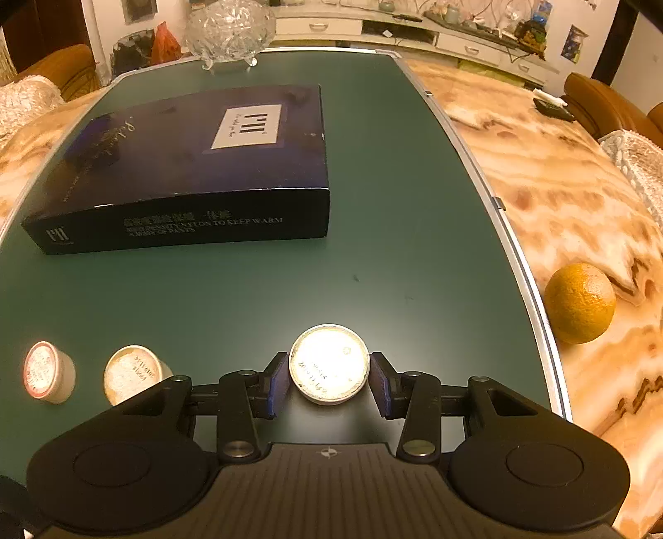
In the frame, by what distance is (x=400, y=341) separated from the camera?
18.4 cm

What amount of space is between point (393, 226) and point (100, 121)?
0.324 m

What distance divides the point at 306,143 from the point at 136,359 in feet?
0.581

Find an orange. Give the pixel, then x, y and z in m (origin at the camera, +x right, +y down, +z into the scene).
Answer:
(579, 302), at (0.176, 0.012, 0.164)

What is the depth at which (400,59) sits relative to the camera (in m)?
0.444

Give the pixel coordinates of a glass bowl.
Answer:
(230, 29)

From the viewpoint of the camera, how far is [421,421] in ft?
0.226

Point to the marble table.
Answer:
(559,186)

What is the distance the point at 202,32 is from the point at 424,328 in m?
0.485

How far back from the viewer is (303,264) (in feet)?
0.682

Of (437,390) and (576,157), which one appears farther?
(576,157)

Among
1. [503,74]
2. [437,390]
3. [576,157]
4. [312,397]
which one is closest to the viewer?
[437,390]

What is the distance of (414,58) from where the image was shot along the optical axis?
4.554ft

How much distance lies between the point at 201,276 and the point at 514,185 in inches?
13.06

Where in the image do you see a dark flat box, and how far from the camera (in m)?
[194,165], 0.187 m

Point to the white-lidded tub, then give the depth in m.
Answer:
(329, 364), 0.153 m

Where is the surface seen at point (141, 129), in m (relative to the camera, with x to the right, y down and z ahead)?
(-0.168, -0.140, 0.215)

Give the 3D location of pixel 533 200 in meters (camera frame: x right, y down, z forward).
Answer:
(0.233, -0.096, 0.286)

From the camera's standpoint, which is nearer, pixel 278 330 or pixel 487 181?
pixel 278 330

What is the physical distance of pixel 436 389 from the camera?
8.7 centimetres

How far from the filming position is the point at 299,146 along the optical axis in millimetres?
200

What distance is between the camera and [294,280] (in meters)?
0.201
